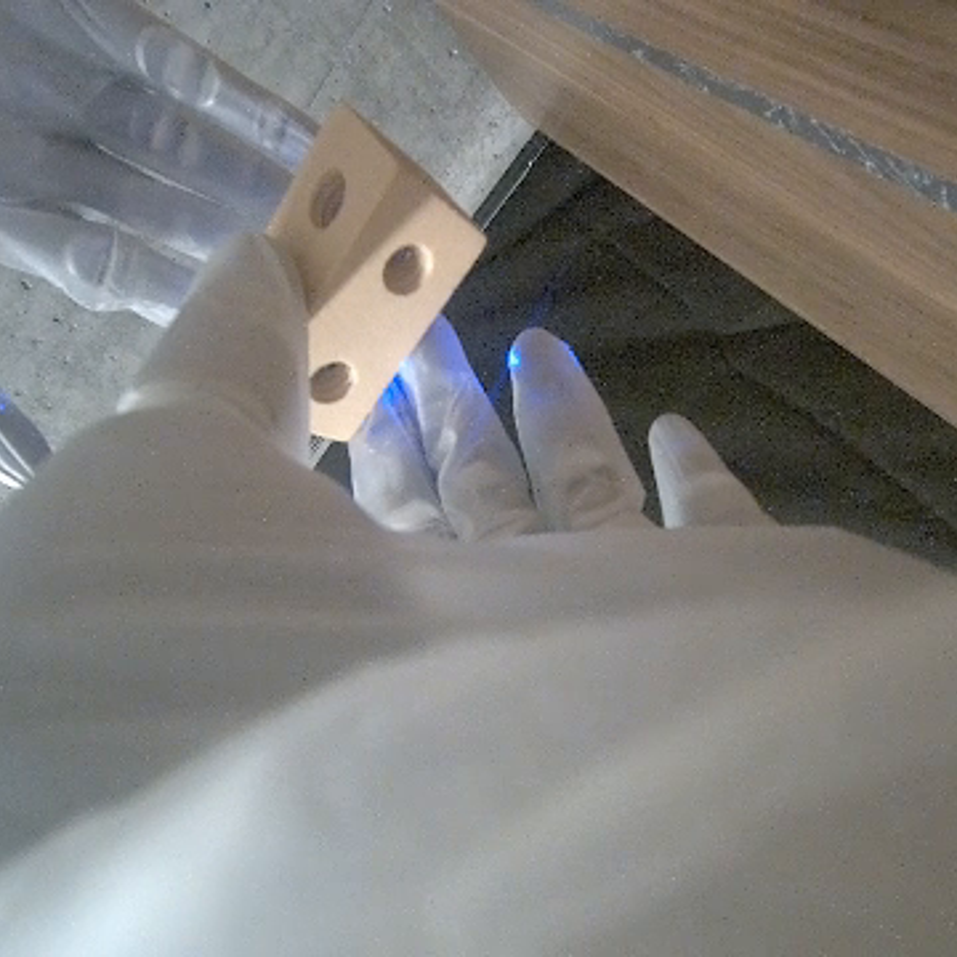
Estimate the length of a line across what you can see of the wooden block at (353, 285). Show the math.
Actual size ≈ 3.6 cm
Edges: (269, 227), (421, 333)
Apparent size = √((421 - 269)² + (333 - 227)²) = 185 px
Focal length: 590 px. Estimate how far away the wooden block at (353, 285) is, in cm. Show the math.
Depth = focal length · actual size / apparent size = 590 · 3.6 / 185 = 11.5 cm
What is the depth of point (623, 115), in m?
0.443
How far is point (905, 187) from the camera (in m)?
0.249
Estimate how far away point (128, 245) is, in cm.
19.7
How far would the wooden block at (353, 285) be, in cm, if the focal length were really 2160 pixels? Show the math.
Depth = focal length · actual size / apparent size = 2160 · 3.6 / 185 = 42.0 cm
